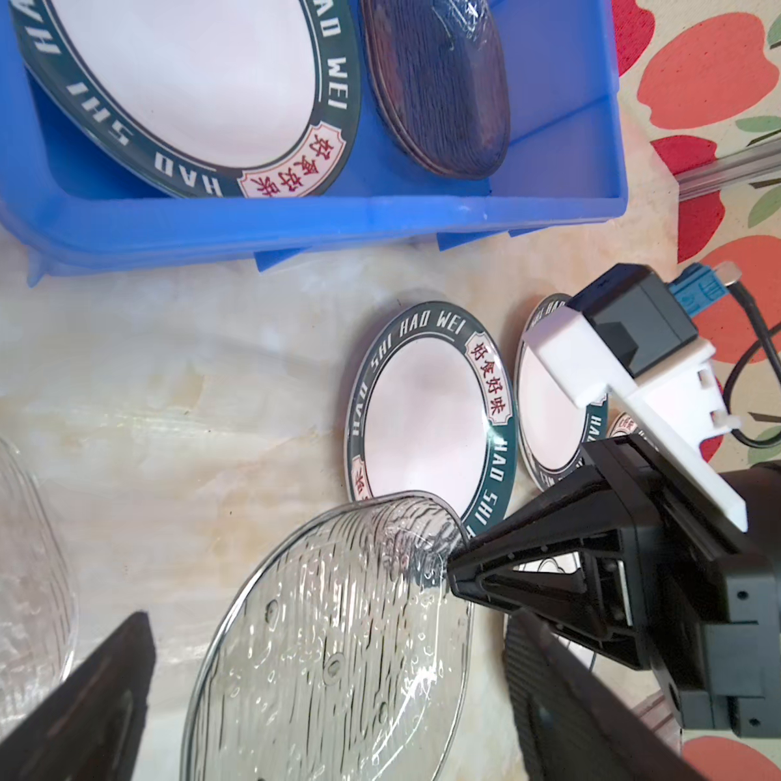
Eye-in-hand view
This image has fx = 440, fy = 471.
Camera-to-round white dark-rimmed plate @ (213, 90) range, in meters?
0.209

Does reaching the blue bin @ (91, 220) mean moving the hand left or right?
left

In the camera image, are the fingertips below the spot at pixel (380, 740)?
no

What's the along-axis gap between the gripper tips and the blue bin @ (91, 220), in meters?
0.045

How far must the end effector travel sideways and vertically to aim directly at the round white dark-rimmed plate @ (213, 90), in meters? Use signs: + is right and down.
(-0.054, -0.111)

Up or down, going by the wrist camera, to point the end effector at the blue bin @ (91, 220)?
up

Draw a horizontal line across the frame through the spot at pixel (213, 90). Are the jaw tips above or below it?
below

